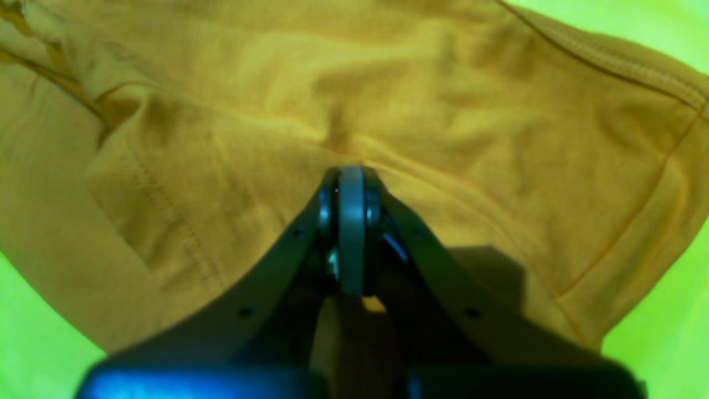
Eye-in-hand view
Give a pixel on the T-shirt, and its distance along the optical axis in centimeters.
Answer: (388, 100), 12.5 centimeters
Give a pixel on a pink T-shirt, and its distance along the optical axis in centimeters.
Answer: I'd need a view that shows the pink T-shirt, and this one doesn't.
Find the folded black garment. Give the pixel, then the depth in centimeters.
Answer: I can't tell, because I don't see any folded black garment.
